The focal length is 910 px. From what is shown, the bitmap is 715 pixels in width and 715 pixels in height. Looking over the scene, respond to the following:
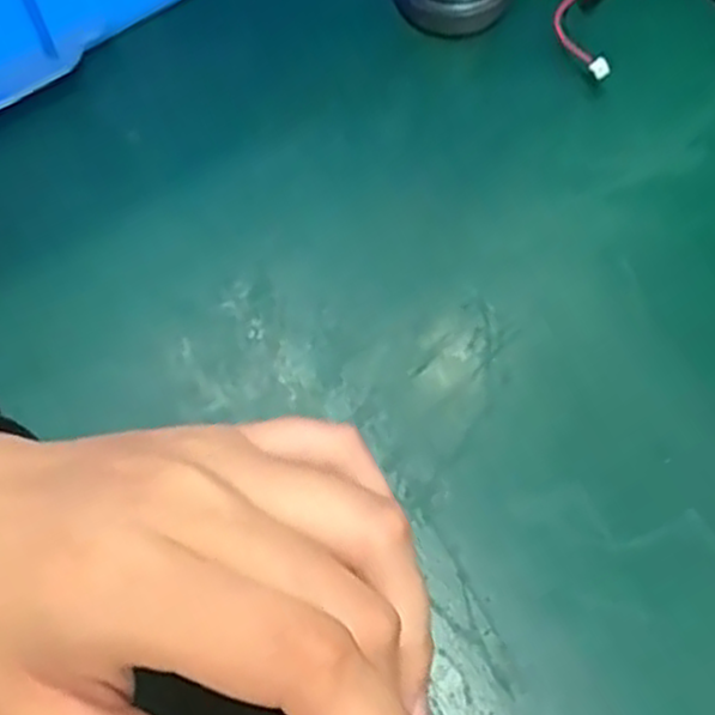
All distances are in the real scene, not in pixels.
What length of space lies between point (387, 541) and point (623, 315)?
0.14 m

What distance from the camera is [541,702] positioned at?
9.29 inches

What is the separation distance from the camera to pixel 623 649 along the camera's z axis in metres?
0.24

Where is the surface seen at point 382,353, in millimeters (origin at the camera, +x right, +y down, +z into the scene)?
(8, 1, 289)

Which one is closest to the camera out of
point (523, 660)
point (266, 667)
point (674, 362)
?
point (266, 667)

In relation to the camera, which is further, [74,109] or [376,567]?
[74,109]

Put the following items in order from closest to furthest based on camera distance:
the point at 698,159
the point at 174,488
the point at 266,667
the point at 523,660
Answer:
the point at 266,667, the point at 174,488, the point at 523,660, the point at 698,159

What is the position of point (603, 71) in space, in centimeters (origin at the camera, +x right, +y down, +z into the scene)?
(7.8, -8.9, 31.3)

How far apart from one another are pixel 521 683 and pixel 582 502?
0.06m

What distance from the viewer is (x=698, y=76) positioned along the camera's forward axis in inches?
12.74

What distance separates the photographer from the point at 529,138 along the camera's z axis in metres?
0.32

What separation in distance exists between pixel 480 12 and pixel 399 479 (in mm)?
164

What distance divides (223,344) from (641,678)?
16.1cm

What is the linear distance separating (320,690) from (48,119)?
0.24 metres

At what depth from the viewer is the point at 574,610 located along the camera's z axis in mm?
248

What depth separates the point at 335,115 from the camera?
1.063 feet

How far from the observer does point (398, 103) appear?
329 millimetres

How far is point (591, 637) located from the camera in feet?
0.80

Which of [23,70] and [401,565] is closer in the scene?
[401,565]

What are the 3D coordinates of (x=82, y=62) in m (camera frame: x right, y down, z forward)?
(-0.094, -0.097, 0.321)

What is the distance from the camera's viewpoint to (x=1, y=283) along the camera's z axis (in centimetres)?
29.7

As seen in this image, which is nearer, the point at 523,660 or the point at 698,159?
the point at 523,660

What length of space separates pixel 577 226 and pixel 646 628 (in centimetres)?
12.8
